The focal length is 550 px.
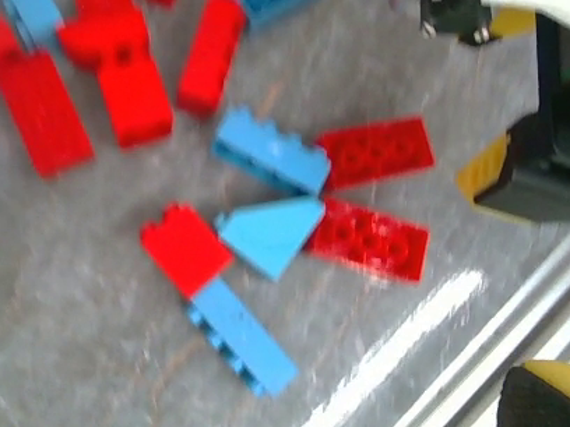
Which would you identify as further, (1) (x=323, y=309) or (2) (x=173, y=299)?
(1) (x=323, y=309)

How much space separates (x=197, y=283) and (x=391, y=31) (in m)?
0.210

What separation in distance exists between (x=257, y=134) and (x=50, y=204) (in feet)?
0.395

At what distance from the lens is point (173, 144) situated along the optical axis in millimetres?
314

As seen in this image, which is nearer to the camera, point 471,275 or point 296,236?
point 296,236

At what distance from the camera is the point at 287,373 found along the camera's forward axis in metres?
0.281

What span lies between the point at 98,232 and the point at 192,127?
3.19 inches

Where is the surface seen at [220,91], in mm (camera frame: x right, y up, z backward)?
(-36, 68, -302)

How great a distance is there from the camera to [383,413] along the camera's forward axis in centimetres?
32.3

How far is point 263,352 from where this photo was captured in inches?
11.01

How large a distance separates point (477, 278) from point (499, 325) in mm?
31

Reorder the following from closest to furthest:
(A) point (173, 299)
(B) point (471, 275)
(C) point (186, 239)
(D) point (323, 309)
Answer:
(C) point (186, 239) < (A) point (173, 299) < (D) point (323, 309) < (B) point (471, 275)

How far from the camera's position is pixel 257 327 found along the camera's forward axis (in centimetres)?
28.1

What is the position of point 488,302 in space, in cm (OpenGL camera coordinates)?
(12.2, -5.3, -34.9)

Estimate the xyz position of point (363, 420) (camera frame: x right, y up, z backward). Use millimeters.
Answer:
(43, -116, -320)

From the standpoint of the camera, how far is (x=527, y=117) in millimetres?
220

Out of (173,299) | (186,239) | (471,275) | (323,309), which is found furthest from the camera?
(471,275)

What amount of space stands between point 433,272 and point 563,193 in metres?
0.125

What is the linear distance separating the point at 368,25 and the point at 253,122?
0.387 ft

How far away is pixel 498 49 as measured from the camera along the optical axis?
37.8 centimetres

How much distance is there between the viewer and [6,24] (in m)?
0.270

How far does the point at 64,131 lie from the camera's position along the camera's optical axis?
0.281 metres

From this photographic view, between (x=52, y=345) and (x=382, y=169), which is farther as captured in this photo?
(x=382, y=169)
